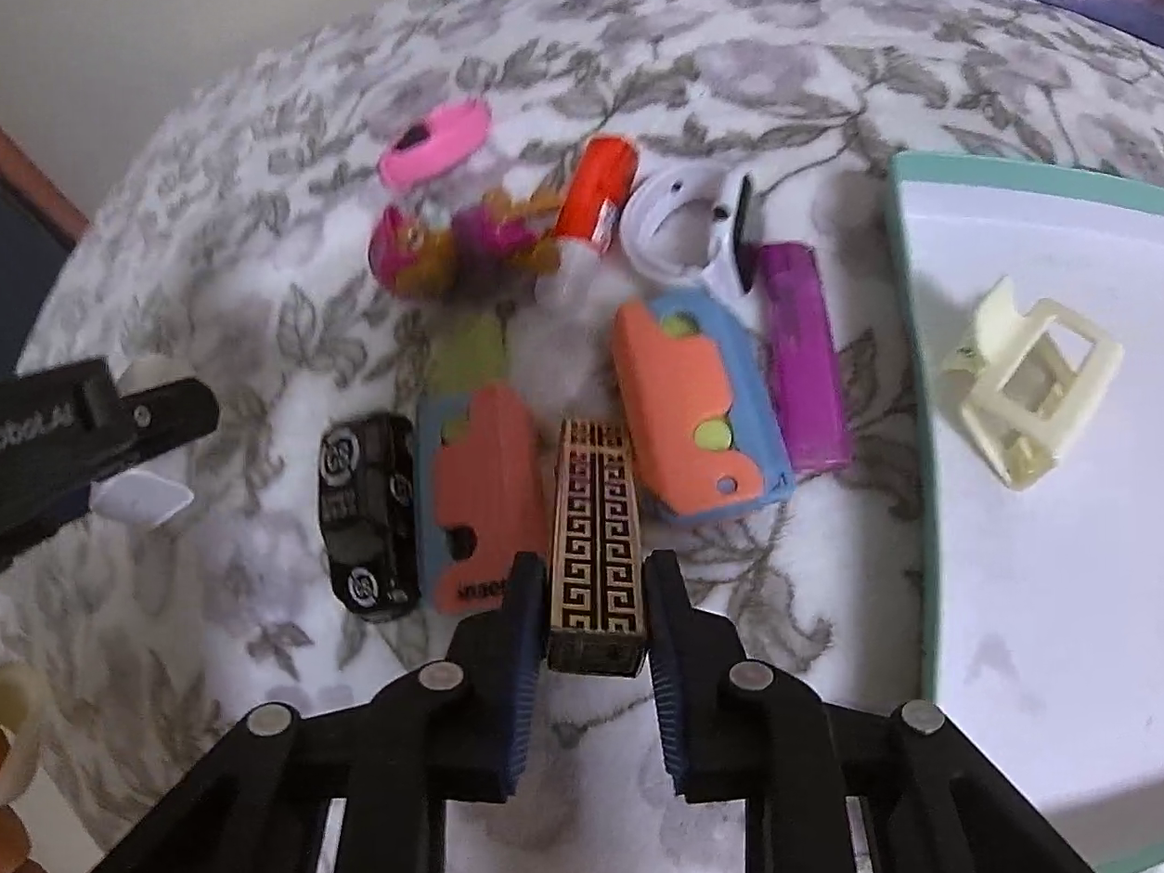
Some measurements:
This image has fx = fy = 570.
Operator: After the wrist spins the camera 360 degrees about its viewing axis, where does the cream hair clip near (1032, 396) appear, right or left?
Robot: right
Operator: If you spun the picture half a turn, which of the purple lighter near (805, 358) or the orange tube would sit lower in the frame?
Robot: the orange tube
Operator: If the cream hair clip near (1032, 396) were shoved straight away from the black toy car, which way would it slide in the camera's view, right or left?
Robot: right
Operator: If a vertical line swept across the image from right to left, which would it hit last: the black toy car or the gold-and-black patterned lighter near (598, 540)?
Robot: the black toy car
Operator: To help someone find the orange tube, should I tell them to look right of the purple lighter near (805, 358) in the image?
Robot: no
